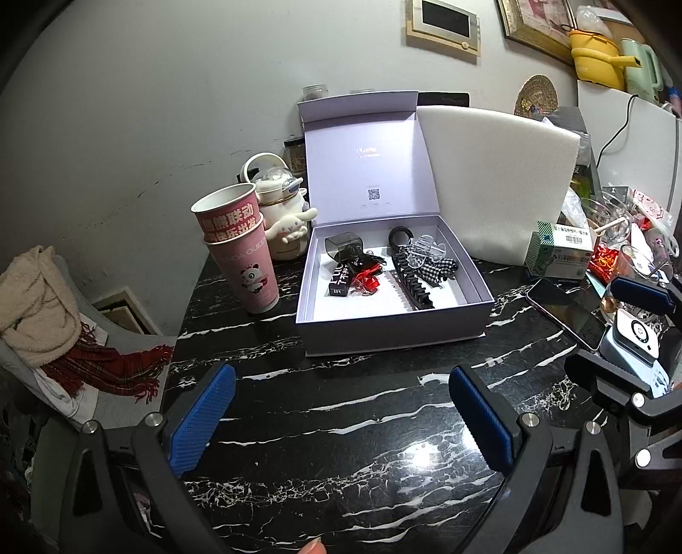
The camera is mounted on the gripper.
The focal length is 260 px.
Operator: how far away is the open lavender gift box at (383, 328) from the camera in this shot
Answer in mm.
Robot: about 276 mm
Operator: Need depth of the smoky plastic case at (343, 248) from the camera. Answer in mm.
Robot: about 385 mm
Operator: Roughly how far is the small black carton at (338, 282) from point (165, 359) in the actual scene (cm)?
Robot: about 67.5 cm
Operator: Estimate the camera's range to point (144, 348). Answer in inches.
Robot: about 27.5 in
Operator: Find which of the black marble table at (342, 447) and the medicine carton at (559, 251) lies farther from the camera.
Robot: the medicine carton
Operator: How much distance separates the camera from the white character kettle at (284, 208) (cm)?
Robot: about 40.6 cm
